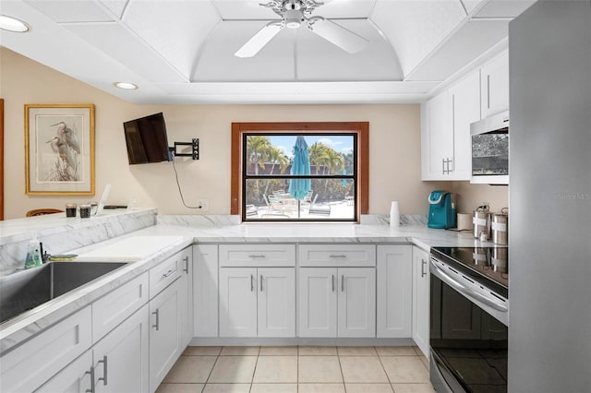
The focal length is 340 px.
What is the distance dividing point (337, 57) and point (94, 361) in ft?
8.00

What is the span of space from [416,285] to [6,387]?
7.83ft

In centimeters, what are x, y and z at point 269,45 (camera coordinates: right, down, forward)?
(-20, -116, 263)

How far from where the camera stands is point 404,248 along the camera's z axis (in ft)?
8.83

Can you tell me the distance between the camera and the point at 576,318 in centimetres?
88

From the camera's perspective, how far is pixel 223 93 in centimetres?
297

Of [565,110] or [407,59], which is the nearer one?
[565,110]

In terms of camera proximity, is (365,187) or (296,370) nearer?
(296,370)

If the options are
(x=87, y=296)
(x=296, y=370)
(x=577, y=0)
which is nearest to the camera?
(x=577, y=0)

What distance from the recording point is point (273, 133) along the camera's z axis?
137 inches

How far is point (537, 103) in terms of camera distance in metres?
1.01

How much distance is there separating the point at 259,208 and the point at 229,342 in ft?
4.30

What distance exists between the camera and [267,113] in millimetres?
3373

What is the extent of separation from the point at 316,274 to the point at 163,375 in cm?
123

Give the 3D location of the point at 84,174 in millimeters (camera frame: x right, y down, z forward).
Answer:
(-2093, -215, 3404)

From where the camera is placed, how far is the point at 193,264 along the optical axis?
2.71 meters

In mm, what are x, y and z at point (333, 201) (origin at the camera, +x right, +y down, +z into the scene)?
(394, 52, 3525)

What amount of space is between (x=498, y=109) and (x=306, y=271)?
1713 mm

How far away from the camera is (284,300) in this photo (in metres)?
2.70

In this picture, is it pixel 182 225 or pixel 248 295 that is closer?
pixel 248 295

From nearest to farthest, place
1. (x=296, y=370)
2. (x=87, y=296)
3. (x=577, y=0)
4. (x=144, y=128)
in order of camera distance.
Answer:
(x=577, y=0) → (x=87, y=296) → (x=296, y=370) → (x=144, y=128)

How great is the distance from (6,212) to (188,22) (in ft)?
9.14

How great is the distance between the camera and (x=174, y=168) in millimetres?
3387
